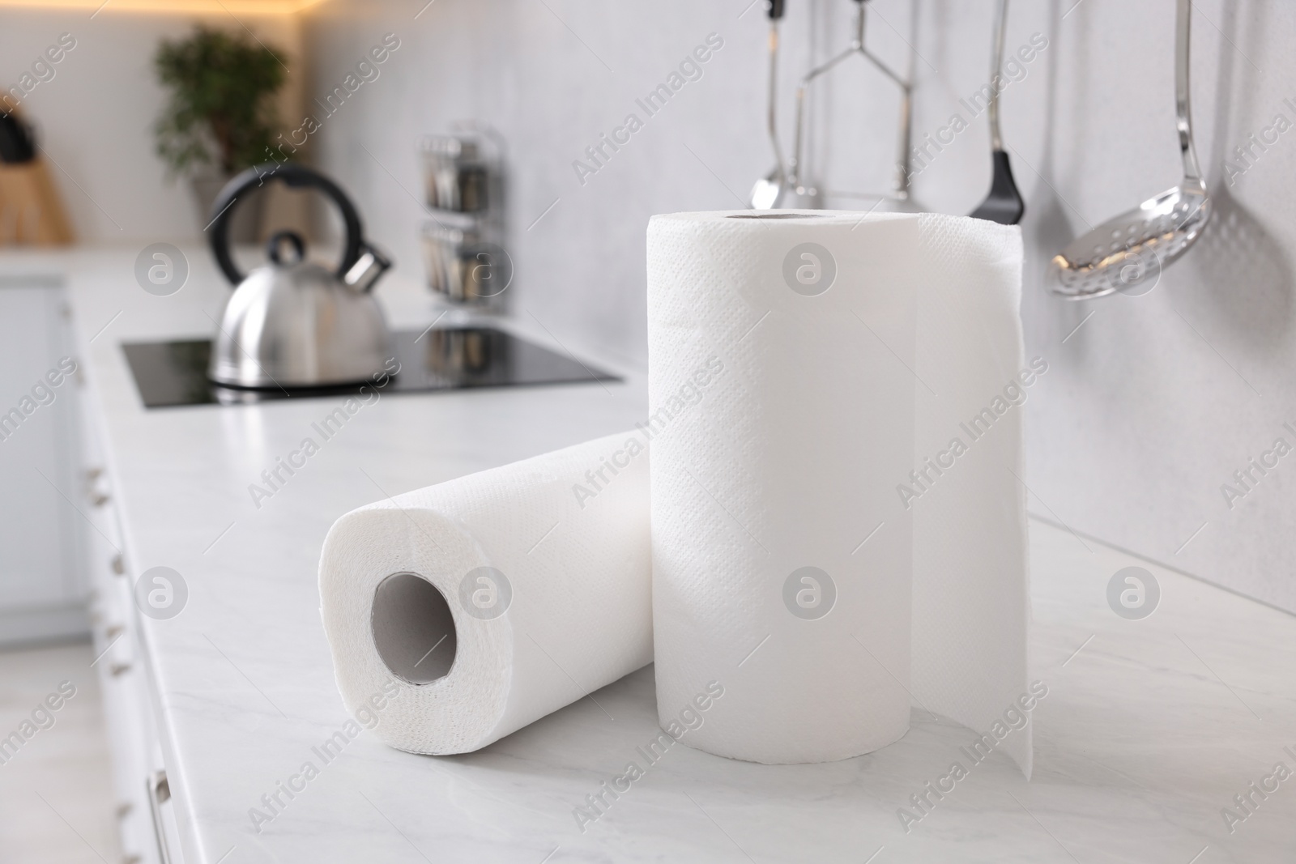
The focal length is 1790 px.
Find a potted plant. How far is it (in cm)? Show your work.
Position in the image: (218, 112)
Endpoints: (215, 30), (236, 235)
Size in the image = sqrt((236 - 215)^2 + (235 - 30)^2) = 206 px
Real size: about 36.9 cm
Depth = focal length * real size / size in the image = 1790 * 36.9 / 206 = 320.6 cm
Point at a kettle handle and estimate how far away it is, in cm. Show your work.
Position in the image: (295, 181)
Endpoints: (211, 213), (354, 209)
Size in the image = sqrt((354 - 211)^2 + (213 - 209)^2) = 143 px
Real size: about 13.9 cm
Depth = focal length * real size / size in the image = 1790 * 13.9 / 143 = 174.0 cm
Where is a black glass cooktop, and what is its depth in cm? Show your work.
Position in the image: (414, 375)
Endpoints: (134, 375), (612, 375)
Size in the image = 612 - 134 = 478 px
Real size: about 49.9 cm
Depth = focal length * real size / size in the image = 1790 * 49.9 / 478 = 186.9 cm
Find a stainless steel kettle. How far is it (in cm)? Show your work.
Position in the image: (298, 300)
Endpoints: (272, 163), (314, 386)
Size in the image = sqrt((314 - 272)^2 + (386 - 163)^2) = 227 px
Real size: about 22.3 cm
Depth = focal length * real size / size in the image = 1790 * 22.3 / 227 = 175.8 cm
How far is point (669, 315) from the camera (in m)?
1.028
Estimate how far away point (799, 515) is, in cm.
101.2
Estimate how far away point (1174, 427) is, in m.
1.250
